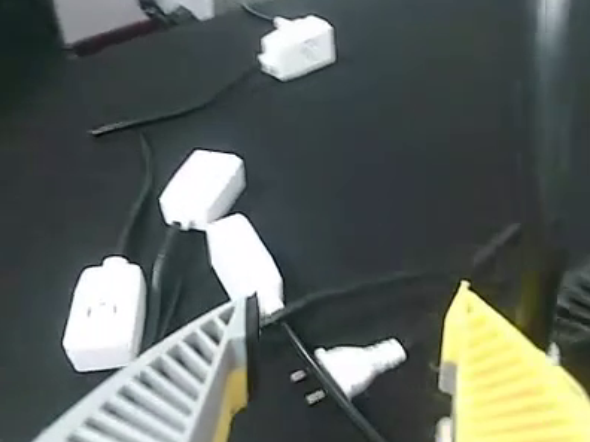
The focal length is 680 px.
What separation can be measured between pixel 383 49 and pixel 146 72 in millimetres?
173

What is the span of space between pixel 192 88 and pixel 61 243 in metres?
0.155

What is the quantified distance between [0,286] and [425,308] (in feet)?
0.702

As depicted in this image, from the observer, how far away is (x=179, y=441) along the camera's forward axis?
9.0 cm

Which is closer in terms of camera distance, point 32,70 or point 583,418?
point 583,418

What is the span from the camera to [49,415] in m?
0.294

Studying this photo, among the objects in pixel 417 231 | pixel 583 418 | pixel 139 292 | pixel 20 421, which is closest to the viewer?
pixel 583 418

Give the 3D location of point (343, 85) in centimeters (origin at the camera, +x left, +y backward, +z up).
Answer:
(-3.3, -46.3, 9.3)

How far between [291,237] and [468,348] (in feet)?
0.841

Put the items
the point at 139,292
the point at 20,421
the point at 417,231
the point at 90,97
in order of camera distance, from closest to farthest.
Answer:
the point at 20,421, the point at 139,292, the point at 417,231, the point at 90,97

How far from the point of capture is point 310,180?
1.298 ft

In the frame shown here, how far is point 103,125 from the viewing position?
0.440m

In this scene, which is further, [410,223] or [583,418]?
[410,223]

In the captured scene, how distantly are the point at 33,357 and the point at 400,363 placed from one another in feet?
0.550

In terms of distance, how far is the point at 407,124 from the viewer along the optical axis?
16.90 inches

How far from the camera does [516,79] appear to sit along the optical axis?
45.9cm

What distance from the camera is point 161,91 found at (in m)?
0.467

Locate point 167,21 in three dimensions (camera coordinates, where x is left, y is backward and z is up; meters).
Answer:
(0.335, -1.761, 0.525)

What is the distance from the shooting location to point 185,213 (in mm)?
358

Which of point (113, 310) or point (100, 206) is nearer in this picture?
point (113, 310)

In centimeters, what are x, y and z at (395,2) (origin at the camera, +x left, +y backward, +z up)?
(-8.1, -54.1, 17.7)

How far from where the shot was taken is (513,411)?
0.311ft

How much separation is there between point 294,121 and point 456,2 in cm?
19.8
